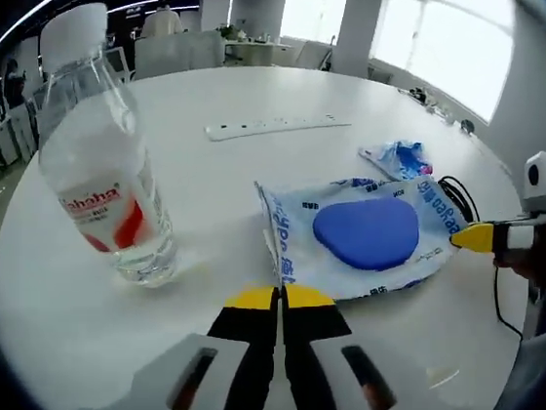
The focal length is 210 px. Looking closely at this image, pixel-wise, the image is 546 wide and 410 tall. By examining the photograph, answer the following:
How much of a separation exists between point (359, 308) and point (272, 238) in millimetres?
94

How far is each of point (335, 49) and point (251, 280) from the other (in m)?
1.54

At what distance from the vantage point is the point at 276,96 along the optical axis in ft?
1.50

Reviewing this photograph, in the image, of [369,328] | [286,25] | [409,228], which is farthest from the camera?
[286,25]

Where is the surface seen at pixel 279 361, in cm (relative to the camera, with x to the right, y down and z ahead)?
(0.3, 10.7, 11.0)

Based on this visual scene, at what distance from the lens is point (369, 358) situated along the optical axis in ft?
0.15

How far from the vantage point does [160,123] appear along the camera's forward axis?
1.014ft

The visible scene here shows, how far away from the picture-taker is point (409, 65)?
1615 millimetres

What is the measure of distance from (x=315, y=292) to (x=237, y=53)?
158.46 inches

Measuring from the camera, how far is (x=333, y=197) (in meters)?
0.19

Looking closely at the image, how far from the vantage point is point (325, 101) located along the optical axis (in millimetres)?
485

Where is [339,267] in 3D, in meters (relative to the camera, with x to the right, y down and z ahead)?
(0.050, 0.048, 0.145)

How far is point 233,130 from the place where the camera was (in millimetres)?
307

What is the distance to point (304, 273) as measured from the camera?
0.14 meters

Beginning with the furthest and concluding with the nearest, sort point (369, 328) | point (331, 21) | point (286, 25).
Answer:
1. point (286, 25)
2. point (331, 21)
3. point (369, 328)

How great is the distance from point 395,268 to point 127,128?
7.66 inches

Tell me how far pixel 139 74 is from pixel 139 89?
0.34m

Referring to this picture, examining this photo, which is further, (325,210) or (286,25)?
(286,25)

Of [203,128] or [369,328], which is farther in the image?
[203,128]

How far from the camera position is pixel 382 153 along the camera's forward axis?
27.6cm

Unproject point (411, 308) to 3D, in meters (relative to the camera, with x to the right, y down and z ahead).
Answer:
(0.126, 0.098, 0.140)

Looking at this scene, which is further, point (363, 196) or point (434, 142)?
point (434, 142)

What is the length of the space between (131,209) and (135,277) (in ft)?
0.22
